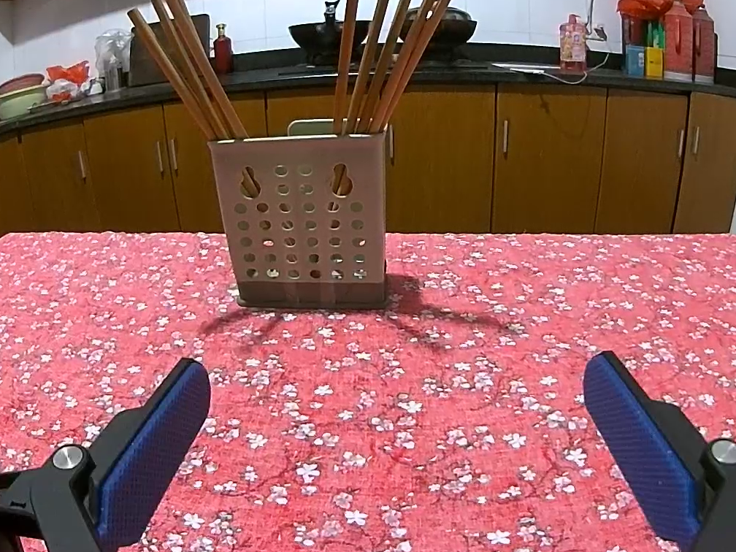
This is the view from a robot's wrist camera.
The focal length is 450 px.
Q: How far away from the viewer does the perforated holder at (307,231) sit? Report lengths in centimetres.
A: 33.8
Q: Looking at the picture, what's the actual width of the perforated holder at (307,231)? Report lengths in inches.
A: 5.0
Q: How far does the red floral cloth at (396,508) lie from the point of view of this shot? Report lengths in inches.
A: 7.4
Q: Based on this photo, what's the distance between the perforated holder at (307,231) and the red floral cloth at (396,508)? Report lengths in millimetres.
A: 211
